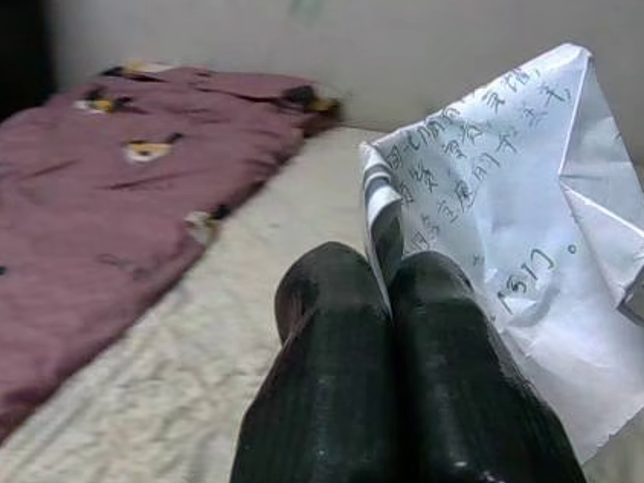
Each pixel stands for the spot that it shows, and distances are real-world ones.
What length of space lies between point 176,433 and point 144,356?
0.420 feet

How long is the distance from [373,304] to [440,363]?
0.013 m

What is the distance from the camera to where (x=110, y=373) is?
675mm

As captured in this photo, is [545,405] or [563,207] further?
[563,207]

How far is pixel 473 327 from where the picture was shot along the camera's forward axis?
72 mm

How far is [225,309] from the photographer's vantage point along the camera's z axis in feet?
2.567

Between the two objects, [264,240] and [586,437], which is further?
[264,240]

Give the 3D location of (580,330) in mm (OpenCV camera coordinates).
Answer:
(49, 17, 117)

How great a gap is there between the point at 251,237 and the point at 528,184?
82.4 cm

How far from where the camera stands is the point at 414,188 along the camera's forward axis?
13.0 cm

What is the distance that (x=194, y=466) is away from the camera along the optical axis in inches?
22.26

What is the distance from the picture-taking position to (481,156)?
13.0 cm

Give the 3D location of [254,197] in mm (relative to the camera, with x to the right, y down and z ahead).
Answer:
(-116, -73, 1057)

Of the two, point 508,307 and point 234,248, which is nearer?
point 508,307

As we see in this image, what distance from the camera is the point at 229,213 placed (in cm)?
99.8

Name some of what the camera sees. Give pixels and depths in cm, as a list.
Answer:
- crumpled paper (540, 256): 12.3 cm

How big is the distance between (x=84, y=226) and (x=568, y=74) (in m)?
0.879

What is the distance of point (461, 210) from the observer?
13.0 centimetres
